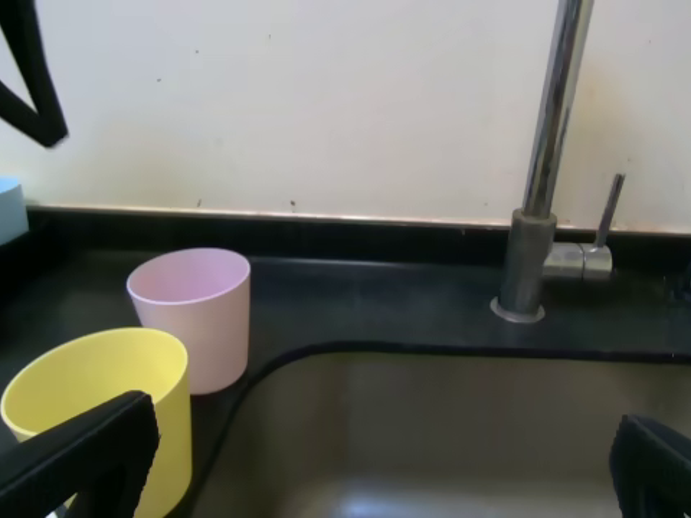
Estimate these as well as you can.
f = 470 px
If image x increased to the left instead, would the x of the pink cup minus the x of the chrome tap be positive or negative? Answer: positive
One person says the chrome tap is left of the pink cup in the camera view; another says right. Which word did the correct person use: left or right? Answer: right
